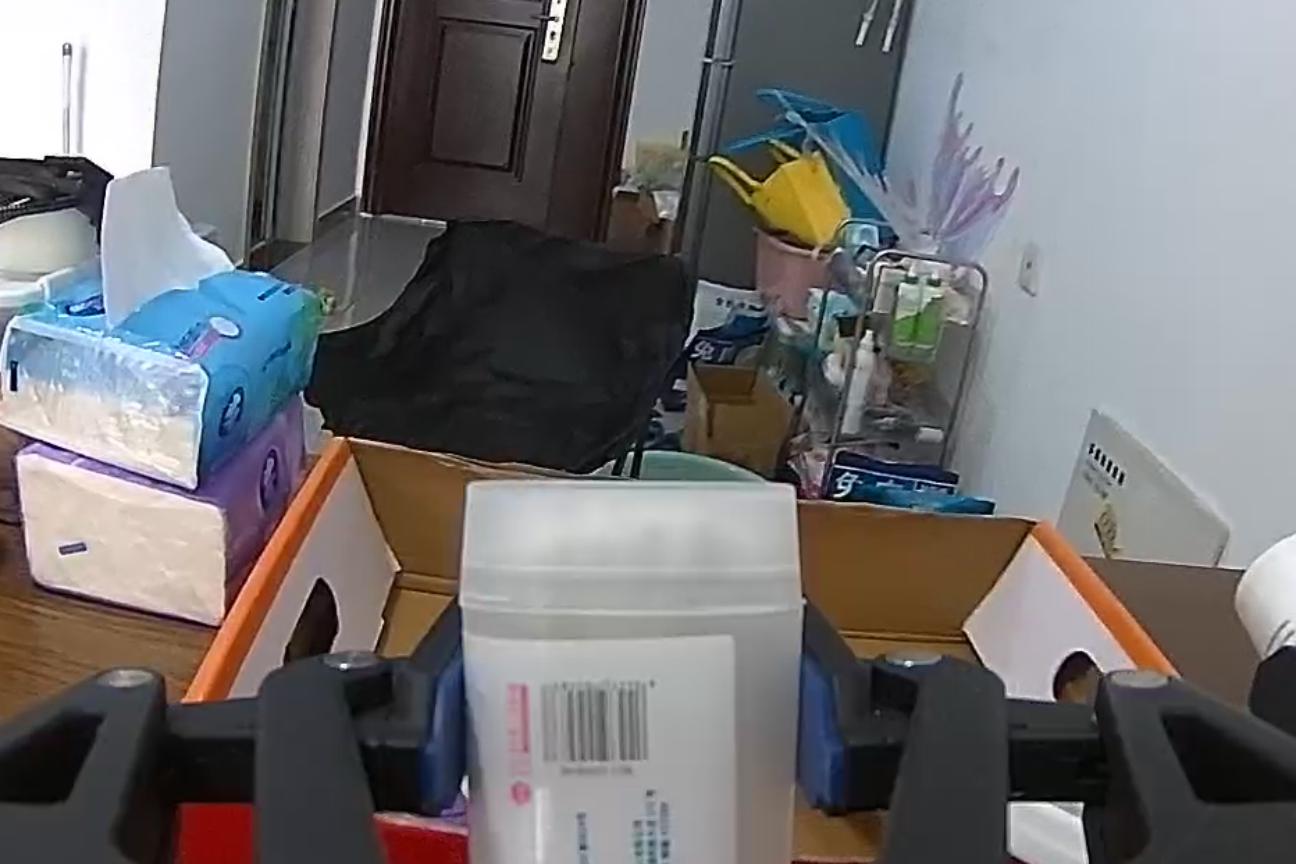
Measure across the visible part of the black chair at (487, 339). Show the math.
Real size ≈ 50.7 cm
Opposite edges: (370, 317), (672, 376)
Apparent size = √((672 − 370)² + (376 − 317)²) = 308 px
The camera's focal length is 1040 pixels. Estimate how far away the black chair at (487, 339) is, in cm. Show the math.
Depth = focal length × real size / apparent size = 1040 × 50.7 / 308 = 171.2 cm
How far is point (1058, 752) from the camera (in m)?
0.093
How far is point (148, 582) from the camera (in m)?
0.392
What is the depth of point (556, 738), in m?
0.113
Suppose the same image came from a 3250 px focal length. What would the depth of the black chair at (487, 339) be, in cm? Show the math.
Depth = focal length × real size / apparent size = 3250 × 50.7 / 308 = 535.0 cm
